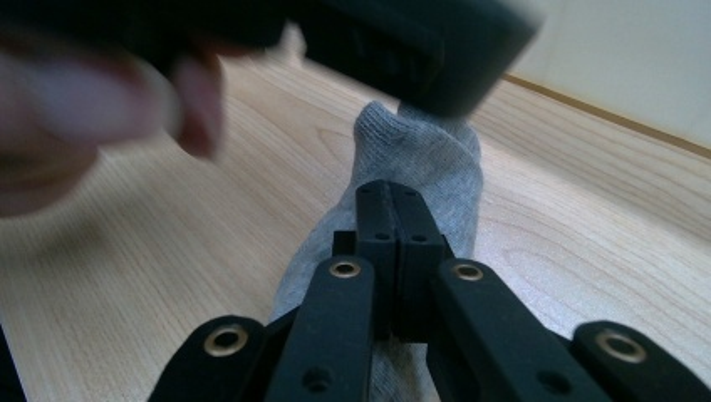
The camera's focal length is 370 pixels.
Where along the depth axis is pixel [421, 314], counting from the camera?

Approx. 75 mm

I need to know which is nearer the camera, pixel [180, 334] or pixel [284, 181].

Pixel [180, 334]

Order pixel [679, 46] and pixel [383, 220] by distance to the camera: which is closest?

Pixel [383, 220]

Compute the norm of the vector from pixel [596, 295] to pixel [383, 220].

Approx. 80 mm

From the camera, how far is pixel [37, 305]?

Approx. 131 mm

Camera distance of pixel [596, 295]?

Approx. 112 mm

